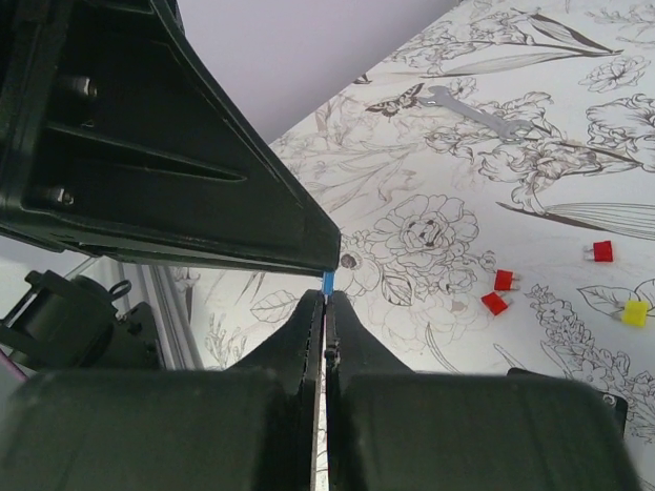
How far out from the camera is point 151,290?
55.9 centimetres

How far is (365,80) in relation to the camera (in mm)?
684

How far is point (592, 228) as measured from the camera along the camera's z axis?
1.110 feet

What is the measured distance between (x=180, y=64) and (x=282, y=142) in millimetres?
567

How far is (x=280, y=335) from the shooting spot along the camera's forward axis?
0.321 ft

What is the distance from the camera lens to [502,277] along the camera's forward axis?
13.53 inches

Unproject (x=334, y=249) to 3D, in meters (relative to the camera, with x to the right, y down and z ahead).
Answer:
(0.002, 0.001, 0.122)

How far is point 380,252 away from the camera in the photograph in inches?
16.68

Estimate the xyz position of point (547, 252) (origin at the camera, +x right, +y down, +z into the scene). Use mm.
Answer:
(183, 6, 342)

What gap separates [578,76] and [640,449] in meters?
0.549

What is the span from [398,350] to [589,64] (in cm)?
40.2

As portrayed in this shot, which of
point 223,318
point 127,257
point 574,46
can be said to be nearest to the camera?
point 127,257

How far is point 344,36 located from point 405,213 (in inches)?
15.91

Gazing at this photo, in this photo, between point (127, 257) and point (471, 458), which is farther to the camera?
point (127, 257)

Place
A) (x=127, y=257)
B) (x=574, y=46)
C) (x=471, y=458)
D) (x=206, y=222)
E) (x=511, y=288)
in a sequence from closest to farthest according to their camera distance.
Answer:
(x=471, y=458), (x=206, y=222), (x=127, y=257), (x=511, y=288), (x=574, y=46)

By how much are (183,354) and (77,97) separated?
395mm

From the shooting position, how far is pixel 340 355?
86mm

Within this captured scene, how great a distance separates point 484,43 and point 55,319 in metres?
0.637

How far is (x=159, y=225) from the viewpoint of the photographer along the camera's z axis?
4.35 inches

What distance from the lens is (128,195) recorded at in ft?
0.362

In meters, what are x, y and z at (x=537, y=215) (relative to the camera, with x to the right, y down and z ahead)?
(0.190, -0.027, 0.371)

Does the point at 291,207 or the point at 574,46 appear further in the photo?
the point at 574,46

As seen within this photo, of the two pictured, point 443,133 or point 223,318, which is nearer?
point 223,318
